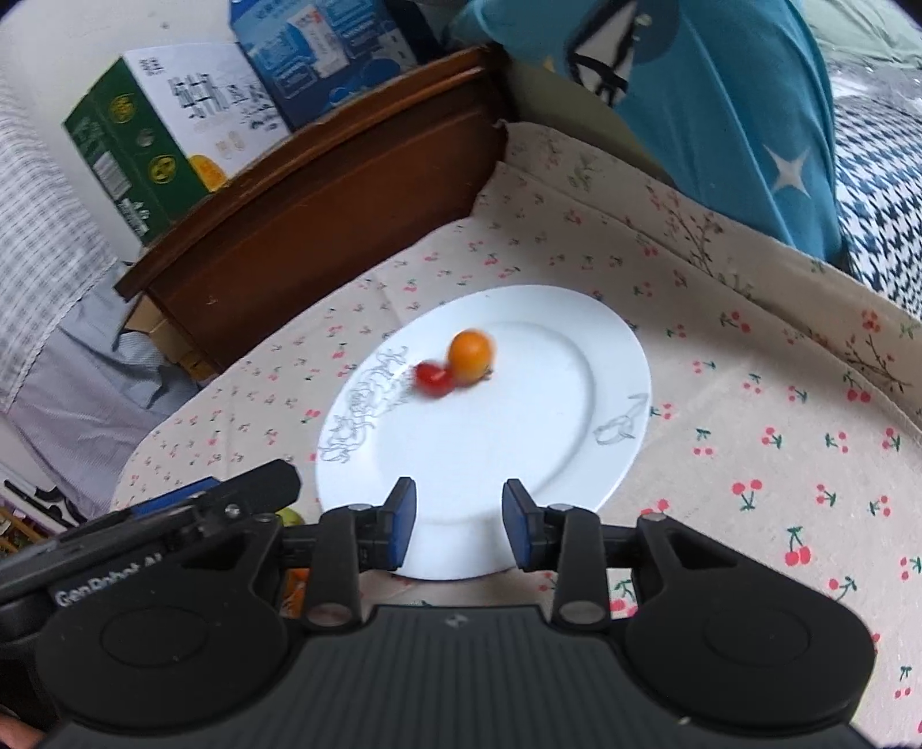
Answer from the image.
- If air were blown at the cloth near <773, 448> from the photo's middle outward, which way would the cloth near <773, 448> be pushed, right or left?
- Right
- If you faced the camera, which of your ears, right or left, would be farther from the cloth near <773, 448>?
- Right
